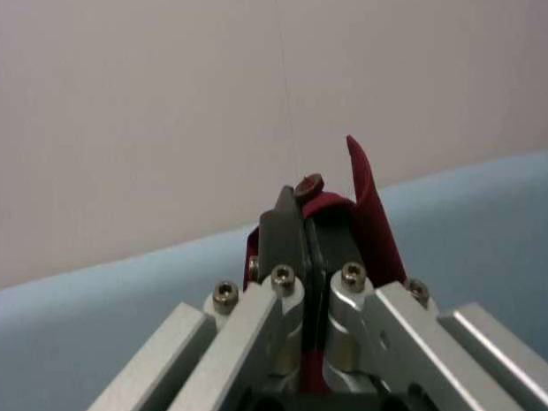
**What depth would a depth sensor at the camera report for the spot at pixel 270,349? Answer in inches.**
about 3.2in

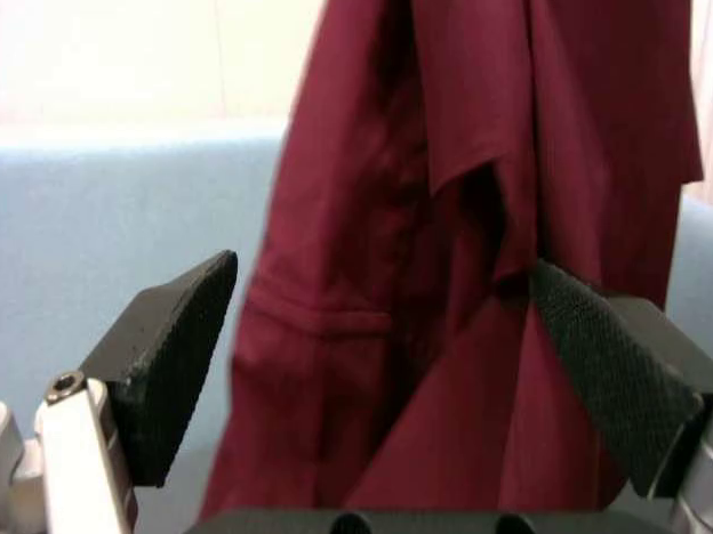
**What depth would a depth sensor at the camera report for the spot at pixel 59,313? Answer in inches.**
about 19.0in

